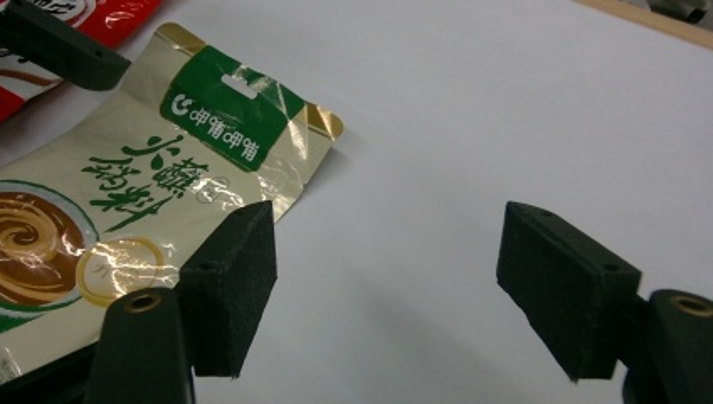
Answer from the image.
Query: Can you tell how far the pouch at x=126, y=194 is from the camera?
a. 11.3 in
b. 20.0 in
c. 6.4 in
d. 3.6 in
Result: c
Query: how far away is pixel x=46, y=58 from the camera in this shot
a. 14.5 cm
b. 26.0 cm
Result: a
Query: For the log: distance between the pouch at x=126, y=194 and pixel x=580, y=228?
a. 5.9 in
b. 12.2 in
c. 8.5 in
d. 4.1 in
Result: c
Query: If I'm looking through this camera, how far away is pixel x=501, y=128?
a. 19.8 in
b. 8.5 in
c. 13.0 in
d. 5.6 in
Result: b
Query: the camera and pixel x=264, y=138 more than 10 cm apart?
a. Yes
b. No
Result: a
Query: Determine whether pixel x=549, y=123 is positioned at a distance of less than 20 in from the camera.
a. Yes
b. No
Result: a
